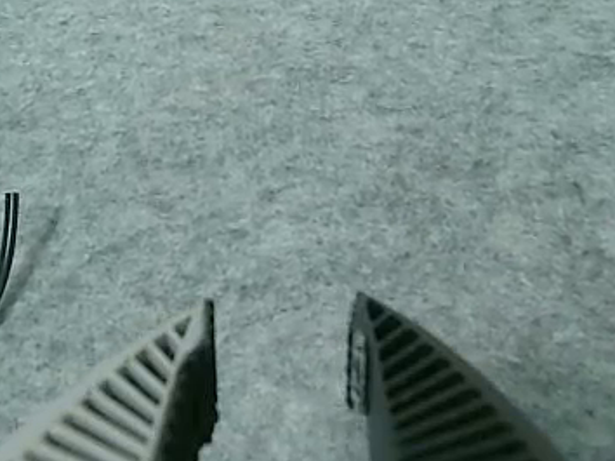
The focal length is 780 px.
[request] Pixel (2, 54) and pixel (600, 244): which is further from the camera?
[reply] pixel (2, 54)
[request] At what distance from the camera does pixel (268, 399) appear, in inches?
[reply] 8.4 inches
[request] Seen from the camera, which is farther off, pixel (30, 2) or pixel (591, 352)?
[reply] pixel (30, 2)
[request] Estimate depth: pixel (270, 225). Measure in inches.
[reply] 10.0 inches
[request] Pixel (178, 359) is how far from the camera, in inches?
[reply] 4.4 inches
